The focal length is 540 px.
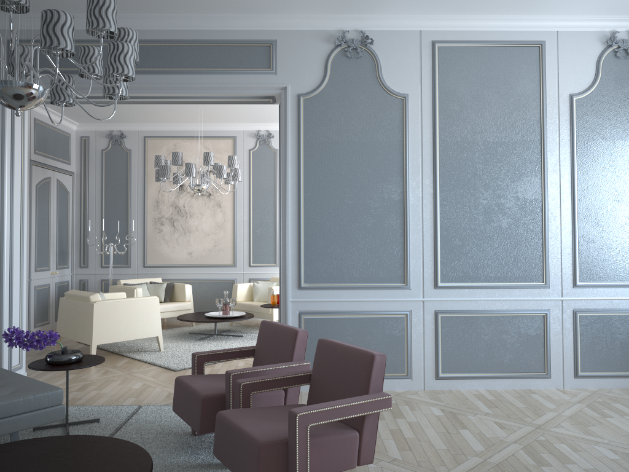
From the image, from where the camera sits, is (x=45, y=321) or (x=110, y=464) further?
(x=45, y=321)

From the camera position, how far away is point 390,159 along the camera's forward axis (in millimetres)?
4028

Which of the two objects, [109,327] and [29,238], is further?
[29,238]

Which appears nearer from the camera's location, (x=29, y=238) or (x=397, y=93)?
(x=397, y=93)

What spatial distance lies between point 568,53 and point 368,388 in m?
3.17

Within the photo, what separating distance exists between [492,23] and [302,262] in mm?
2269

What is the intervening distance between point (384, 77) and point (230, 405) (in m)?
2.60

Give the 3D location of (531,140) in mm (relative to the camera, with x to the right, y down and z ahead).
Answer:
(1616, -640, 4053)

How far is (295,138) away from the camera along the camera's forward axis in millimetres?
4020

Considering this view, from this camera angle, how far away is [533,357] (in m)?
4.01

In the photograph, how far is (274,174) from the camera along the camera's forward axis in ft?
25.1

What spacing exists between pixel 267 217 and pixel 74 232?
269 centimetres

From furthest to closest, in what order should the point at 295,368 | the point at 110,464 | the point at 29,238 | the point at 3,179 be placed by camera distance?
the point at 29,238
the point at 3,179
the point at 295,368
the point at 110,464

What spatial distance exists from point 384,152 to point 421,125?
340 millimetres

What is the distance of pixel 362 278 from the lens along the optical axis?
158 inches

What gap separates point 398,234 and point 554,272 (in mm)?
1185

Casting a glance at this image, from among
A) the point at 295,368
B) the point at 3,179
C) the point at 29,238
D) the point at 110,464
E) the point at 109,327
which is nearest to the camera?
the point at 110,464

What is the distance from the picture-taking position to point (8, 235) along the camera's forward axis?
403 cm

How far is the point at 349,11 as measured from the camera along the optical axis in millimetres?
3917

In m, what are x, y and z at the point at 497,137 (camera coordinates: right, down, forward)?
(1.36, -0.66, 4.05)

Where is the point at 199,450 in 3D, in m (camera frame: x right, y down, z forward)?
(-0.60, 1.16, 2.83)

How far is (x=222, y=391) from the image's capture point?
268cm

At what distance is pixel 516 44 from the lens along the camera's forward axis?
4061 millimetres
